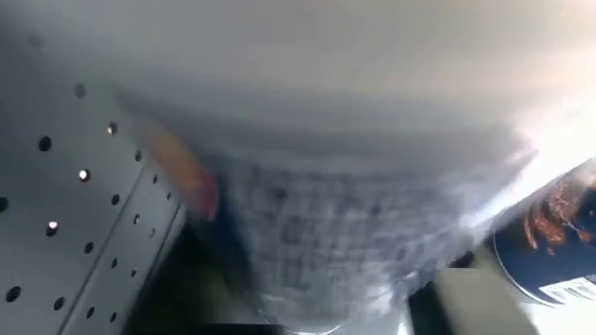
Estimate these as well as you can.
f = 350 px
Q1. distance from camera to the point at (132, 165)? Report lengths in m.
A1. 0.17

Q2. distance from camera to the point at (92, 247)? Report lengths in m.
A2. 0.15

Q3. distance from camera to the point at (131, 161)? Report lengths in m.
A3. 0.17

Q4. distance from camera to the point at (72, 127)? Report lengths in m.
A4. 0.13

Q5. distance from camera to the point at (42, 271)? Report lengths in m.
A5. 0.13

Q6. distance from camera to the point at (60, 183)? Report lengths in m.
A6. 0.13

